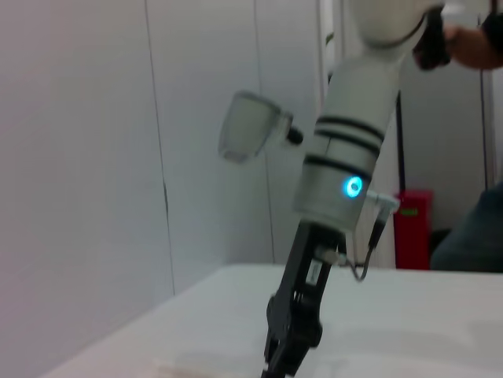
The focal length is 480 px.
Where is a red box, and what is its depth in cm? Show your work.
Position in the image: (413, 218)
Endpoints: (395, 228), (431, 230)
Span in pixels = √((431 - 395)² + (230 - 228)²) = 36 px
Physical span ≈ 21.3 cm
Depth = focal length × physical span / span in pixels = 480 × 21.3 / 36 = 284.0 cm
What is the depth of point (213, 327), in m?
0.63
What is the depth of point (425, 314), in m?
0.60
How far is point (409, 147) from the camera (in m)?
3.14
